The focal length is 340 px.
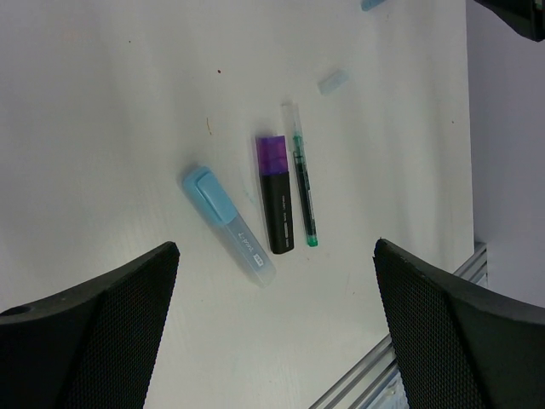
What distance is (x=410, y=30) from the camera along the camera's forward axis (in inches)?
18.39

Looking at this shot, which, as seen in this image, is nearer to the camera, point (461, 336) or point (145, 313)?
point (461, 336)

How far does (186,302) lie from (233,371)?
8.4 cm

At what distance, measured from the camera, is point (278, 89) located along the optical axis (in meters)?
0.305

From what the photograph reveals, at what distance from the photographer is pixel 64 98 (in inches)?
7.63

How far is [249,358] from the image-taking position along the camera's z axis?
298 millimetres

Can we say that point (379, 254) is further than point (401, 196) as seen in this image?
No

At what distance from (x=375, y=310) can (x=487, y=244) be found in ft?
1.476

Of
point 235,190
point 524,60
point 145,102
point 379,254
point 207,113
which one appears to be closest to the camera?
point 379,254

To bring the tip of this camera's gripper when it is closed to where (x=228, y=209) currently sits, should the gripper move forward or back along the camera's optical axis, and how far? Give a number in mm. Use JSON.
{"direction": "forward", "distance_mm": 106}

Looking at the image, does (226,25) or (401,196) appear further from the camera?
(401,196)

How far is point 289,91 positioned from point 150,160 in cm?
15.2

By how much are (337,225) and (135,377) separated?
293 mm

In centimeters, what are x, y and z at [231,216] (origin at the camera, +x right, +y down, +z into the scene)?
(-3.5, 0.8, 25.7)

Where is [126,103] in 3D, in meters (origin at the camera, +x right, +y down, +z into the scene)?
(-0.099, -0.067, 0.218)

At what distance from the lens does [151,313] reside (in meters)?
0.118

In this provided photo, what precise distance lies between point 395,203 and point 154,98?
1.135 feet

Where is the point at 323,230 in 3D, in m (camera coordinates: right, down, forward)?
(0.049, 0.026, 0.358)

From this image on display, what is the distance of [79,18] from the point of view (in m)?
0.197

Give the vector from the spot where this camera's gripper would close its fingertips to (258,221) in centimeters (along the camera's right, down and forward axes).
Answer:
(-1.5, -0.5, 14.8)

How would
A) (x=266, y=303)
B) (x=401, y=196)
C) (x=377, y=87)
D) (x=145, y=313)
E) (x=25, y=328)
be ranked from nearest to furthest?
(x=25, y=328)
(x=145, y=313)
(x=266, y=303)
(x=377, y=87)
(x=401, y=196)

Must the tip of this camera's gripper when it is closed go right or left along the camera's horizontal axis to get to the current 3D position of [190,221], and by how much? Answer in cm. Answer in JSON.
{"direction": "left", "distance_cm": 6.4}

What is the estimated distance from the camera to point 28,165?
18.4 cm

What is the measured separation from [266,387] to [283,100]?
0.270 m

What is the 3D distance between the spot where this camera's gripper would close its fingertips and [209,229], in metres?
0.126

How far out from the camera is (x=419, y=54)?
488mm

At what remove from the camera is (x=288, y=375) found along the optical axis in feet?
1.095
